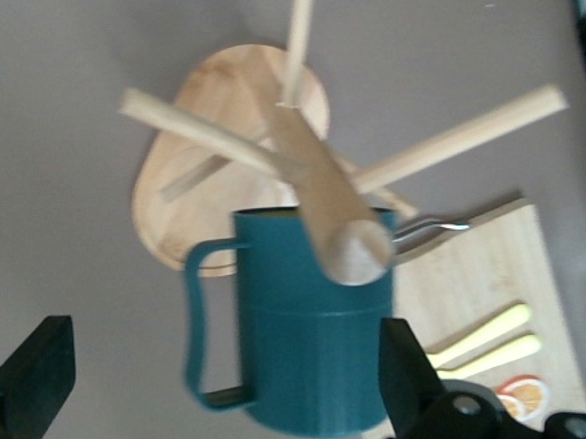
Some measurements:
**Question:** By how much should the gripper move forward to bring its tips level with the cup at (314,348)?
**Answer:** ~5.4 centimetres.

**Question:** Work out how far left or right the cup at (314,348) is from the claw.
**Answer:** 3.4 centimetres right.

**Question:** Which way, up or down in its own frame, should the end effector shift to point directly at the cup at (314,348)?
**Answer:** Down.

